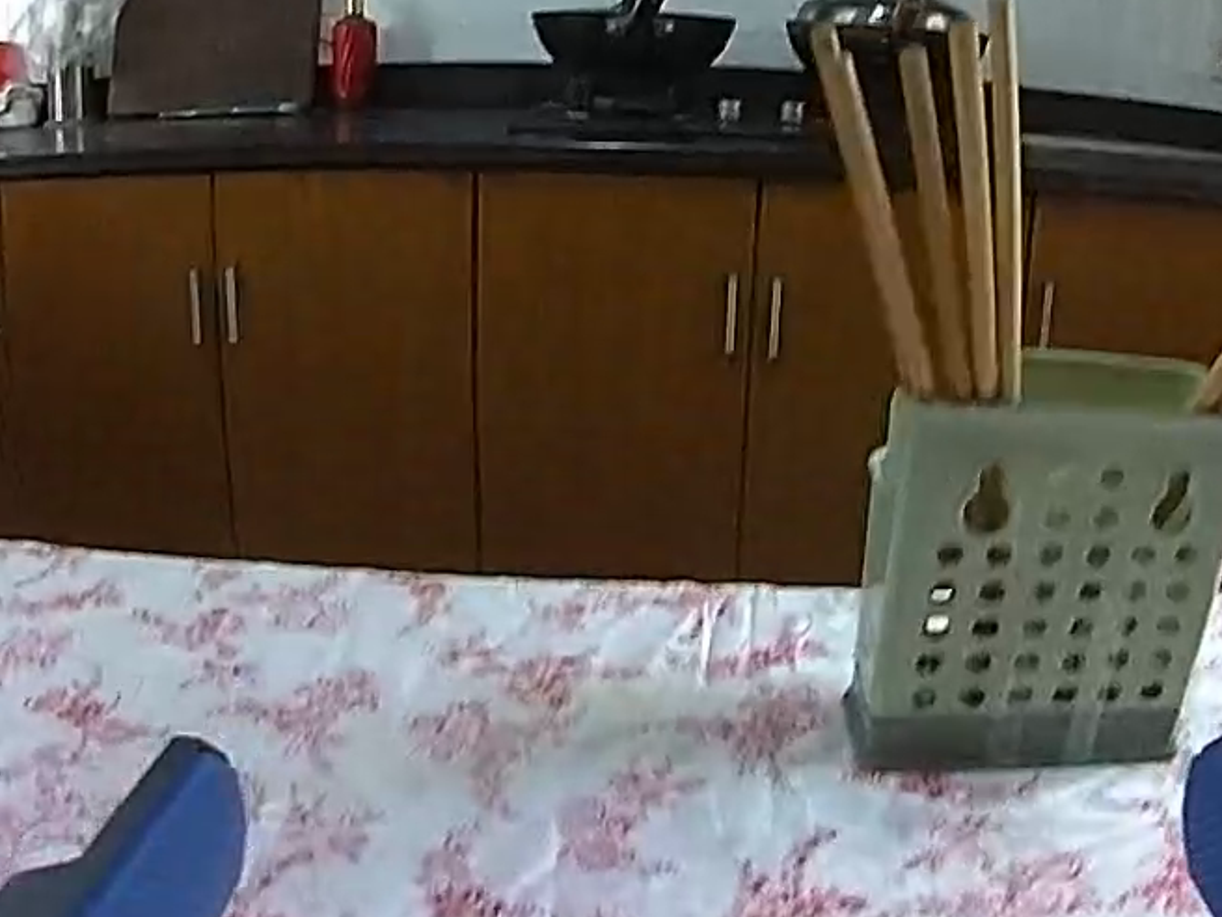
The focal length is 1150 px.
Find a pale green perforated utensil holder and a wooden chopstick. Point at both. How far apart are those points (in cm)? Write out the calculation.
Pale green perforated utensil holder: pixel (1051, 541), depth: about 35.8 cm
Wooden chopstick: pixel (947, 323), depth: about 32.7 cm
Difference in the image plane: about 7.8 cm
Depth difference = 35.8 - 32.7 = 3.1 cm
Distance = sqrt(difference in the image plane^2 + depth difference^2) = sqrt(7.8^2 + 3.1^2) = 8.4 cm
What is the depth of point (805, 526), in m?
1.57
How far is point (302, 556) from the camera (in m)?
1.56
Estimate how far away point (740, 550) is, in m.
1.58
